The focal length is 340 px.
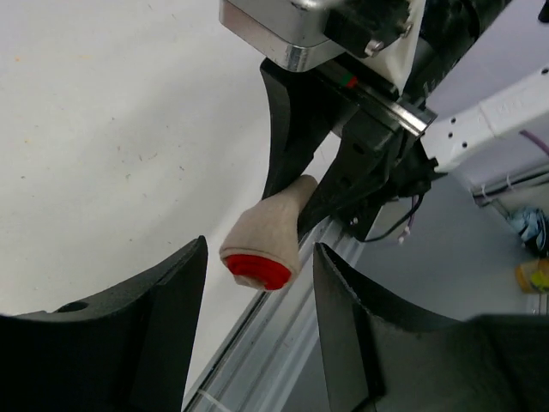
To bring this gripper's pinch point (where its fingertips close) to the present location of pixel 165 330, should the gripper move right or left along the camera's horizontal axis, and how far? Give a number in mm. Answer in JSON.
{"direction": "left", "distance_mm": 24}

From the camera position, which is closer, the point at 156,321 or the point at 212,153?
the point at 156,321

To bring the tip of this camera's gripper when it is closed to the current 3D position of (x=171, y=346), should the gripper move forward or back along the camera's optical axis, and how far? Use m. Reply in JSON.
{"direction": "back", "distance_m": 0.050}

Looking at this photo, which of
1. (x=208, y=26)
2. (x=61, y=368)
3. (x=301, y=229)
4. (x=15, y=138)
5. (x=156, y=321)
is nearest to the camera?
(x=61, y=368)

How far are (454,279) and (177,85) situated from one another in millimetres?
590

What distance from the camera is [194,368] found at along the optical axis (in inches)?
14.30

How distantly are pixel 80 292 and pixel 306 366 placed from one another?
0.913 feet

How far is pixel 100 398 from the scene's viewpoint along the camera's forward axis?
0.065 metres

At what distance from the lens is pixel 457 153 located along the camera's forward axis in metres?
0.416

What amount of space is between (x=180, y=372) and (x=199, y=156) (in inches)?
14.86

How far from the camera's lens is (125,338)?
69 mm

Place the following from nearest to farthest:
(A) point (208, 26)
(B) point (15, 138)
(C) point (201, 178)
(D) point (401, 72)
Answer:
1. (D) point (401, 72)
2. (B) point (15, 138)
3. (C) point (201, 178)
4. (A) point (208, 26)

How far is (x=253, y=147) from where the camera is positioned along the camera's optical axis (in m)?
0.511

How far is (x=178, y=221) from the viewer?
1.356 ft

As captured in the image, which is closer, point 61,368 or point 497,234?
point 61,368

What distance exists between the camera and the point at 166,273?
4.00 inches

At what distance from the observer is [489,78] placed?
63.0cm

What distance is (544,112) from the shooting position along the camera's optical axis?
0.357 metres

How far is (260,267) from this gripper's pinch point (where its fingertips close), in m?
0.048

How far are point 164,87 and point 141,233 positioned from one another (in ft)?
0.706

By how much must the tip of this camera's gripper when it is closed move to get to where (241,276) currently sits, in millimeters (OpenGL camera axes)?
(-13, -23, -48)

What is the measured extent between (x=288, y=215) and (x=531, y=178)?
0.689m

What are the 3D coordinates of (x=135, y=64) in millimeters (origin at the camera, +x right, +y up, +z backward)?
(-191, 199, -462)

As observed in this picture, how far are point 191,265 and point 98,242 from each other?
0.948ft

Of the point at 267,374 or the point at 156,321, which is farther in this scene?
the point at 267,374

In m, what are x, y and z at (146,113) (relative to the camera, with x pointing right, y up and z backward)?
(-0.169, 0.125, -0.443)

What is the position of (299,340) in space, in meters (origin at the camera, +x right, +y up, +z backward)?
(0.034, -0.170, -0.432)
